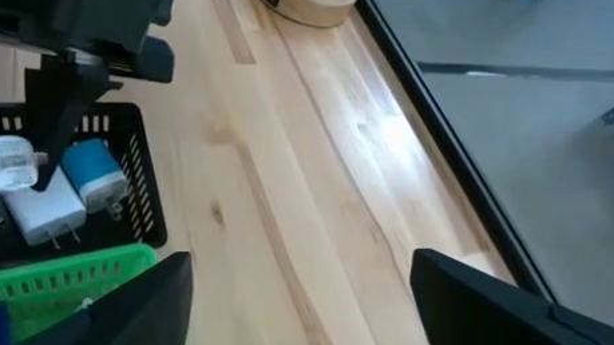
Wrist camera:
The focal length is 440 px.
1. Is the strip of image to the left of the white charger block at <50, 211> narrower than the strip to its right?
Yes.
2. Judging by the camera image, is 'the gripper is not to the left of the white charger block at <50, 211>' false or true?
True.
